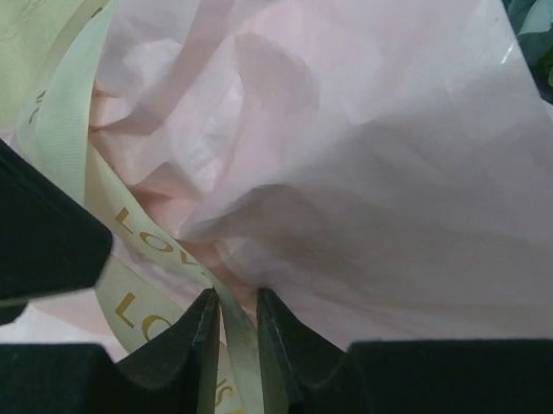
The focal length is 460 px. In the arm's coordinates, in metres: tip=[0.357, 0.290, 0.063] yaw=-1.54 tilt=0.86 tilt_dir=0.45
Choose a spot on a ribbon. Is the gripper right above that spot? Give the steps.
Ribbon: at (61, 128)
Going straight down, the gripper lands at: (237, 298)
Gap right in the image ≈ -0.042 m
Gap up in the image ≈ 0.053 m
Image right, in the arm's axes = (cos(yaw), sin(yaw)) = (cos(-1.54), sin(-1.54)) = (0.031, -1.000)
Image up, in the arm's axes = (-sin(yaw), cos(yaw)) = (1.000, 0.031)
Move = gap right × image right + gap up × image up = -0.042 × (0.031, -1.000) + 0.053 × (1.000, 0.031) = (0.052, 0.044) m
Goal = tip + move = (0.357, 0.290) + (0.052, 0.044) = (0.409, 0.334) m
Length of the move = √(0.052² + 0.044²) = 0.068 m
Lined up (within 0.02 m)? 0.068 ≥ 0.02, so no
